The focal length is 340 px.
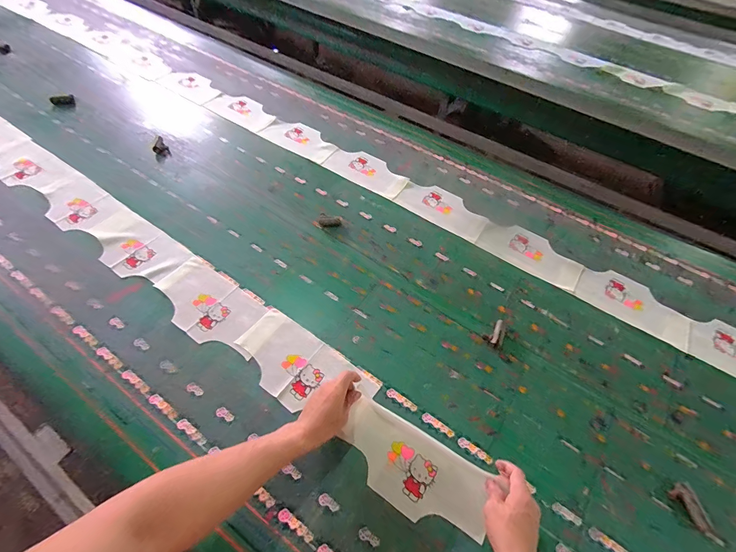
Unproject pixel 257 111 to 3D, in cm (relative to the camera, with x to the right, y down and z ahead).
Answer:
(-38.3, -57.1, 116.2)

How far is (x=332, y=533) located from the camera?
51.4cm

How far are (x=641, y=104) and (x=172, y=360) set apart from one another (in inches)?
72.18

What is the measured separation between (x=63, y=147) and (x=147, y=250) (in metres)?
0.63

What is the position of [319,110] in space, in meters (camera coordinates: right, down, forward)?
(-0.169, -0.577, 1.172)

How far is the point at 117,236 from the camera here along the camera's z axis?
805 mm

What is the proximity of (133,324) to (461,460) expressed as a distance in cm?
67.9

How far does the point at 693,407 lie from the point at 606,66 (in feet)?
4.88

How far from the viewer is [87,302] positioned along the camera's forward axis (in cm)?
70.0

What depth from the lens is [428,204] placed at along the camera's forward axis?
3.058ft

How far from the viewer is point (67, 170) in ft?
3.07

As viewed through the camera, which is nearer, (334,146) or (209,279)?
(209,279)

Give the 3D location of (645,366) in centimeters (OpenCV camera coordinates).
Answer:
(57.7, 18.9, 69.9)

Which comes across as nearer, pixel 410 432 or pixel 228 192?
pixel 410 432

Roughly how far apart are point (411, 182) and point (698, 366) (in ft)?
2.56

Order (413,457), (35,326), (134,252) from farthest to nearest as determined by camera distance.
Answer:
(134,252) > (35,326) > (413,457)

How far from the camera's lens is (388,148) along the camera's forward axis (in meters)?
1.07

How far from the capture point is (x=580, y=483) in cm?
56.7

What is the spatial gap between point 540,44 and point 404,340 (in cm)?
163.2

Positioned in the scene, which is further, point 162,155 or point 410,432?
point 162,155

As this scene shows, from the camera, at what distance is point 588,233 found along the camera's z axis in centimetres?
91.4

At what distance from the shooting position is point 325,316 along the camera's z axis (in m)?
0.72

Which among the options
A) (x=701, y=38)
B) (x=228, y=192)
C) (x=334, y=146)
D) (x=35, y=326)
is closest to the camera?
(x=35, y=326)
